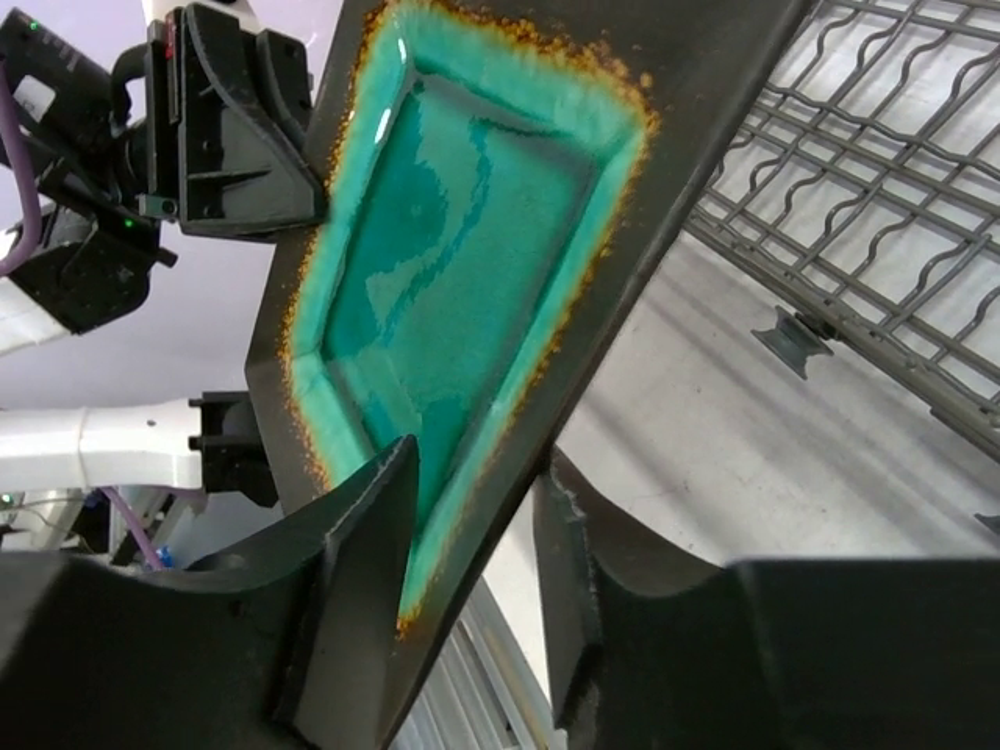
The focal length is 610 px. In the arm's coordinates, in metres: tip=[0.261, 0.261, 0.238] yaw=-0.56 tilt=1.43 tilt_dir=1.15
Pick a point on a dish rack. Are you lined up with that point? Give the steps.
Dish rack: at (852, 196)
Spot straight below the gripper: (475, 452)
Gap right in the image ≈ 0.070 m
Gap up in the image ≈ 0.186 m
Image right, in the arm's axes = (cos(yaw), sin(yaw)) = (cos(-0.56), sin(-0.56)) = (0.847, -0.531)
Image up, in the arm's axes = (-sin(yaw), cos(yaw)) = (0.531, 0.847)
Move = gap right · image right + gap up · image up = 0.070 · (0.847, -0.531) + 0.186 · (0.531, 0.847) = (0.158, 0.120) m
Target = tip + move = (0.261, 0.261) + (0.158, 0.120) = (0.419, 0.381) m
Length of the move = √(0.158² + 0.120²) = 0.198 m
Lined up (within 0.02 m)? 0.198 ≥ 0.02, so no
